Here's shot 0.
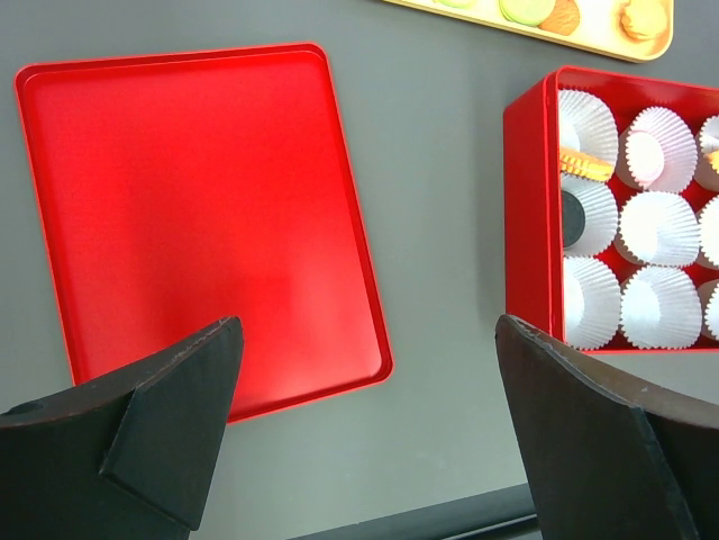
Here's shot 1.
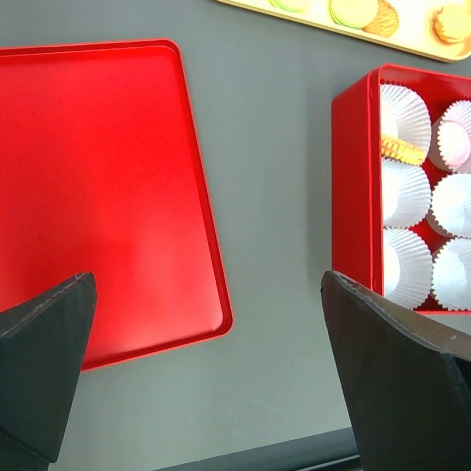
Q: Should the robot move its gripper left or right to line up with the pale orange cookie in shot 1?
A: right
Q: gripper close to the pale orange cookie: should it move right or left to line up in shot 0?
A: right
